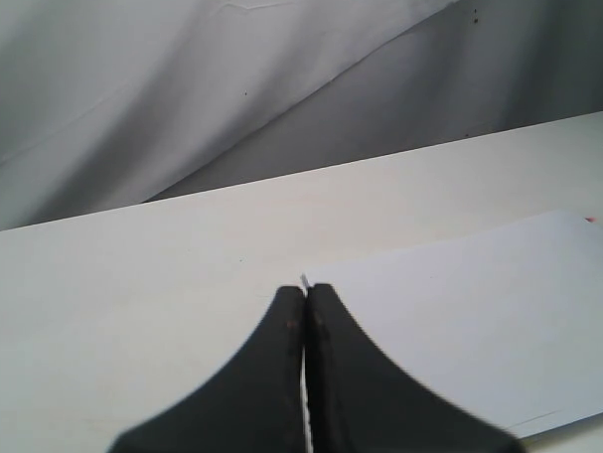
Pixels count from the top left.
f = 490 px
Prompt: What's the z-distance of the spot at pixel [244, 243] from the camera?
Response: 561 millimetres

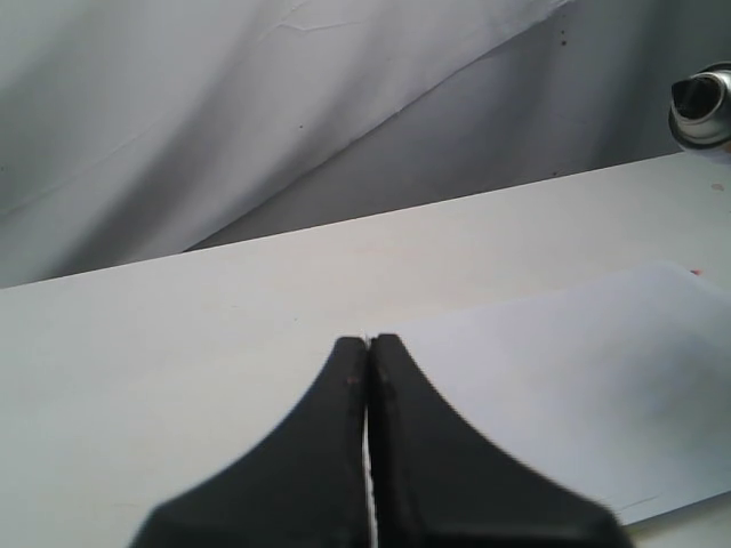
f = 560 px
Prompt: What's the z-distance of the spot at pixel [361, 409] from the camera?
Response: 88 millimetres

